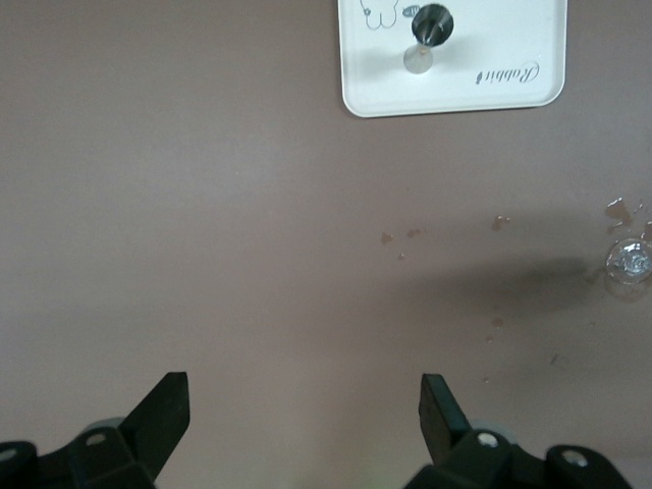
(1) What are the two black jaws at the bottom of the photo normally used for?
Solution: Gripping and picking up objects
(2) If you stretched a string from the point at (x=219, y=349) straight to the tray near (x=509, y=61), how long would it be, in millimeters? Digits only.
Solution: 615
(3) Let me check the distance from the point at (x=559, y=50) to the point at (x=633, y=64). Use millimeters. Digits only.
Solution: 102
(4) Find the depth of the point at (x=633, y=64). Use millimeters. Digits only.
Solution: 543
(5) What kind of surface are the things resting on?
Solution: A smooth, plain greyish-beige surface
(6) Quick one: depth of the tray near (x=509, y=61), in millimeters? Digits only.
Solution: 550
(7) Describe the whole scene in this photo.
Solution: A white tray with a rabbit drawing and the word "Rabbit" sits at the top of a plain surface, with a small object that has a dark, shiny round top on it. At the right there is a clear, shiny round object with drops and small puddles of liquid around it. Two black gripper fingers reach in from the bottom edge.
